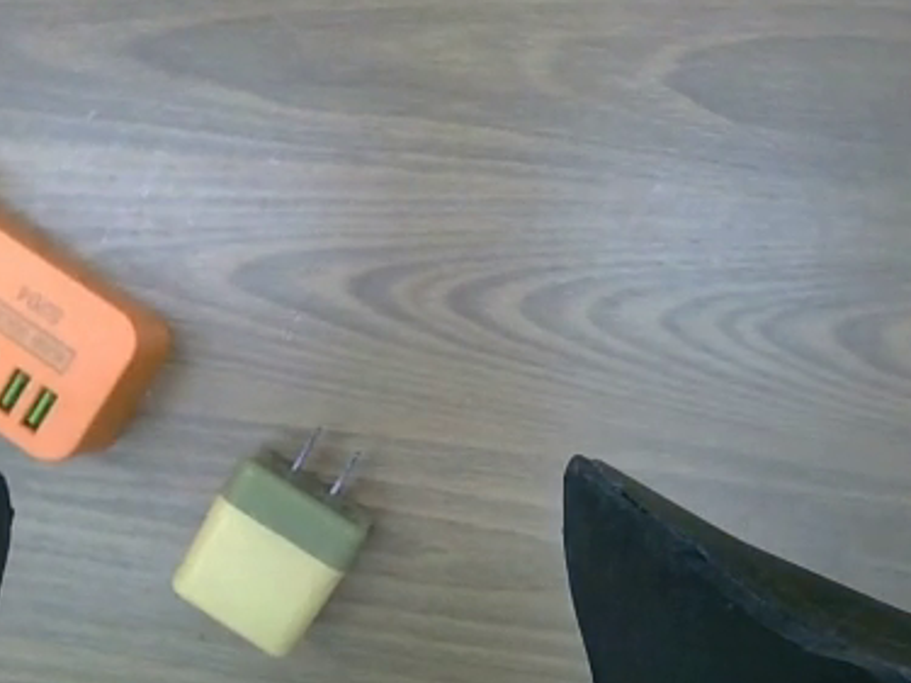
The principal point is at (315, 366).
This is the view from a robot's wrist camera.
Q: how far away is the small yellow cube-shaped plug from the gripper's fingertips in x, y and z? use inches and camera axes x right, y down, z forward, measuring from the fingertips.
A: -0.2, 1.1, 4.5
